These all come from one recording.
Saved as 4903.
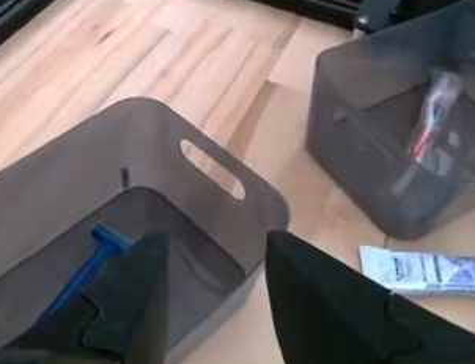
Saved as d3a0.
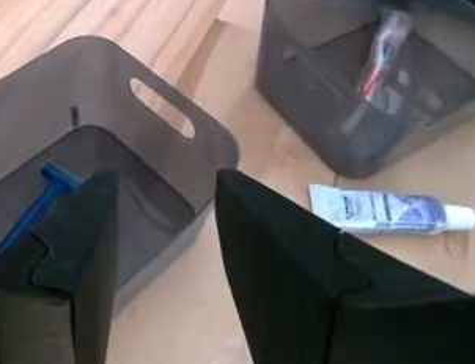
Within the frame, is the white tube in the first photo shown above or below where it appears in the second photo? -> below
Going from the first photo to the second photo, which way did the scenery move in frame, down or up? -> up
